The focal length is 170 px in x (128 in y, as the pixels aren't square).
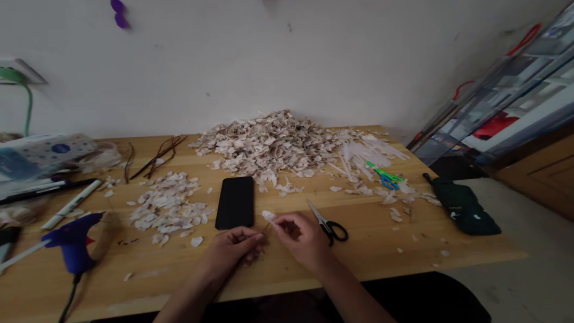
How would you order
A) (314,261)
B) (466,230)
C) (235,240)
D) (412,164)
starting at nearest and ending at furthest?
1. (314,261)
2. (235,240)
3. (466,230)
4. (412,164)

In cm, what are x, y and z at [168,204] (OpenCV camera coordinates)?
(-28.4, 13.5, 41.6)

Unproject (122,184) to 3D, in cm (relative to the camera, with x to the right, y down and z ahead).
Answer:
(-44.1, 8.0, 45.9)

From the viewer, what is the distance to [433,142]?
1588mm

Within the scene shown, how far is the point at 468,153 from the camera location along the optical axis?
1.518 meters

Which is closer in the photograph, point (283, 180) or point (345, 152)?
point (283, 180)

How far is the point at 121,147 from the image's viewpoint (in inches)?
22.66

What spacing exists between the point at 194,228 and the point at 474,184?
187.7 cm

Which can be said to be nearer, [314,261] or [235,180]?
[314,261]

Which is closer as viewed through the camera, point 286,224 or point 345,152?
point 286,224

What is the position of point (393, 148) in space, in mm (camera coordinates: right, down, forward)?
(366, -63, 583)

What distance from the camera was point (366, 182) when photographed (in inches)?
18.59

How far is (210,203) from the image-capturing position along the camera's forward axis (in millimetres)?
420

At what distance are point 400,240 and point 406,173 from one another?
0.249 meters

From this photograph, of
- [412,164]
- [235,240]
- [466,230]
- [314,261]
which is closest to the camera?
[314,261]

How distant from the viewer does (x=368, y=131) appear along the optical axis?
2.169 ft

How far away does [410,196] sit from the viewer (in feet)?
1.435

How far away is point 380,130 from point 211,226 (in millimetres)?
723

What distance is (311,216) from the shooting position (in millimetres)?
395

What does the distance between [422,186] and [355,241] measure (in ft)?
0.933

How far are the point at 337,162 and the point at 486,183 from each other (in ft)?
5.184

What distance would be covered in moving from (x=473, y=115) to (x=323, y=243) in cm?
224.0

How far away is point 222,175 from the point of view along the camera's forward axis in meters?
0.489
